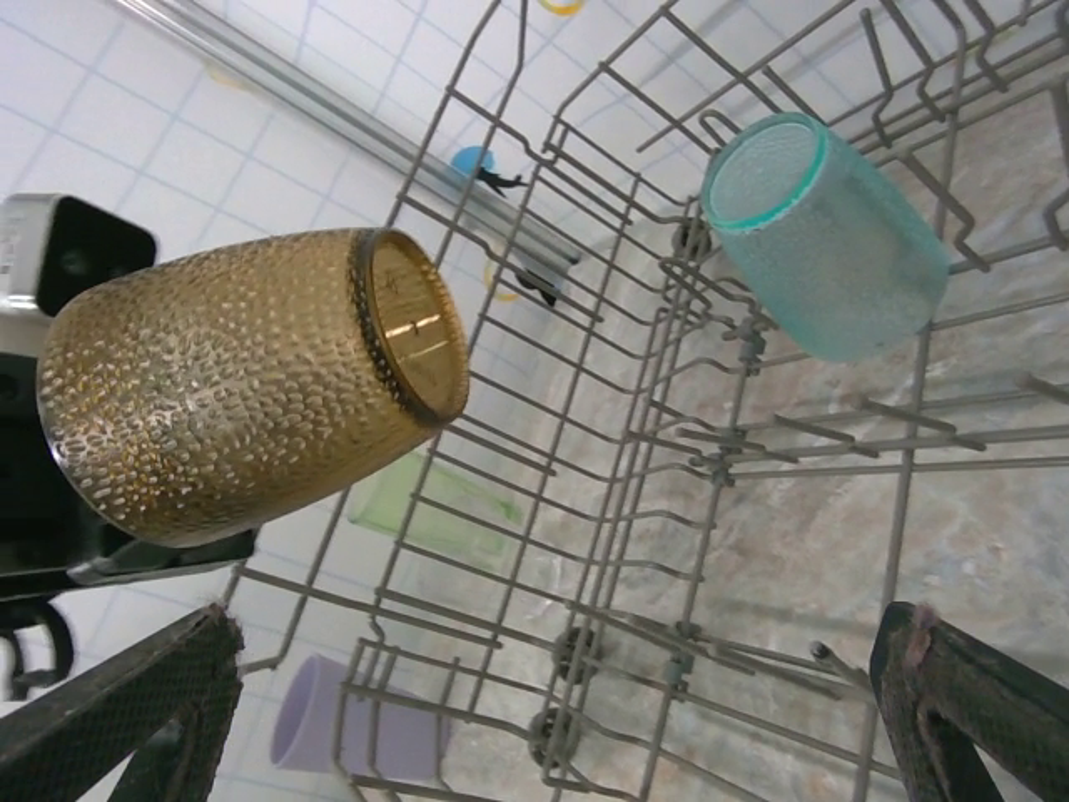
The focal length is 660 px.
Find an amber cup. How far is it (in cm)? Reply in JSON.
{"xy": [234, 401], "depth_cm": 13.5}
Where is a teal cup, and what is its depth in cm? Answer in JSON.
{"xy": [827, 234], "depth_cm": 25.5}
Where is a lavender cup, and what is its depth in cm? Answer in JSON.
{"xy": [398, 742], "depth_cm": 54.5}
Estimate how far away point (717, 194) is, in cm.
27.5
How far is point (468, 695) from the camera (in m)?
0.562
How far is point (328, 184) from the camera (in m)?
0.727
